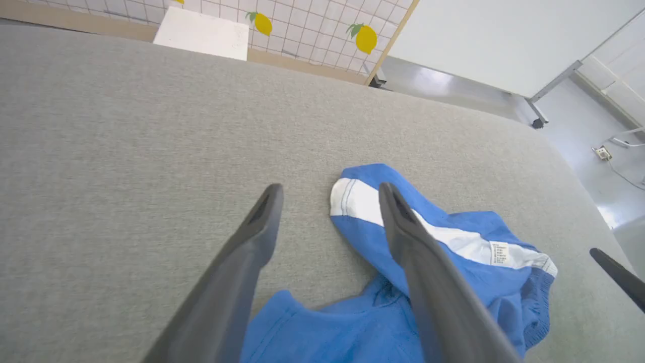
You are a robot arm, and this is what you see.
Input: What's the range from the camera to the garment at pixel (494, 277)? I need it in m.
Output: 0.238 m
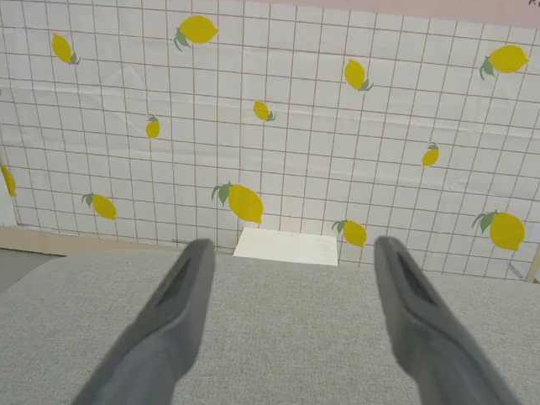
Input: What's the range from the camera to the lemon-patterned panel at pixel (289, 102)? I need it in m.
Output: 0.845 m
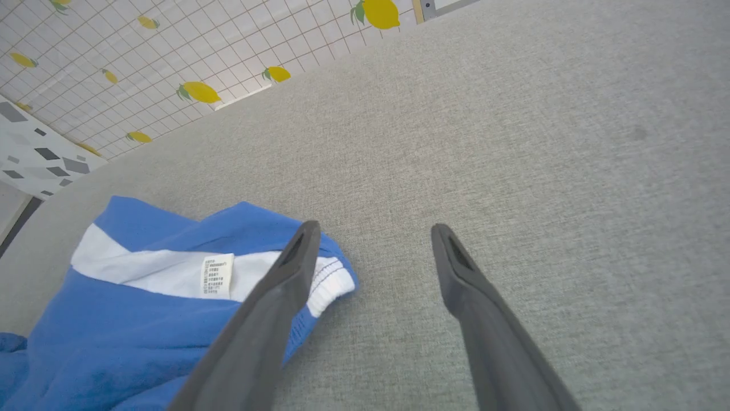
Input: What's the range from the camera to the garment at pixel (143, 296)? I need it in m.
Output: 0.184 m
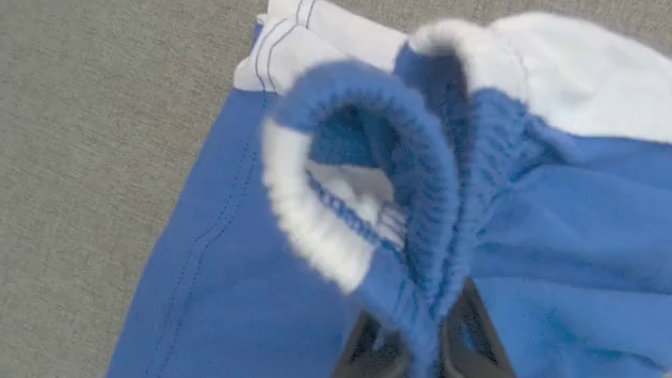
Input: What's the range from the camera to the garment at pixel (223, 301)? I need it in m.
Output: 0.204 m
